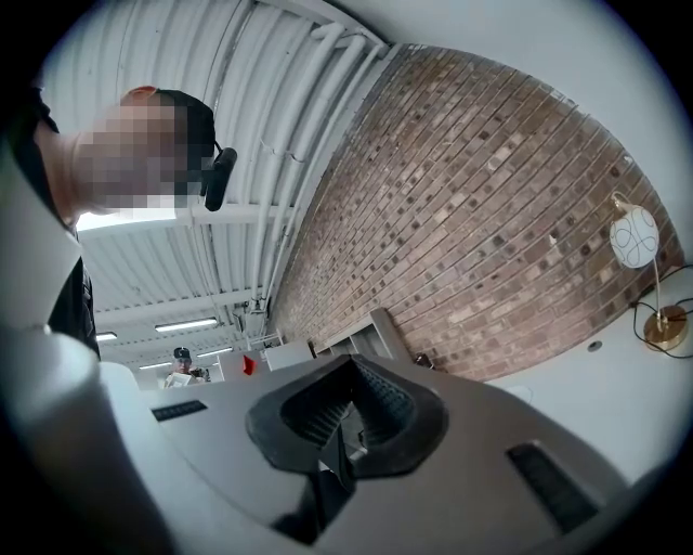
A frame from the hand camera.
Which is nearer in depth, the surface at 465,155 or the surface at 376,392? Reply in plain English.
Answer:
The surface at 376,392 is in front.
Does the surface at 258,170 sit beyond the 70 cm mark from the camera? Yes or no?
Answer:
yes
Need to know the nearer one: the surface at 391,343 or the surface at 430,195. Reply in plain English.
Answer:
The surface at 430,195 is the nearer one.
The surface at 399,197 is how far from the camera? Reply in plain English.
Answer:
It's 79.8 cm away.
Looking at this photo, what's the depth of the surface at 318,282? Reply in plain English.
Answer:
Approximately 155.3 cm.
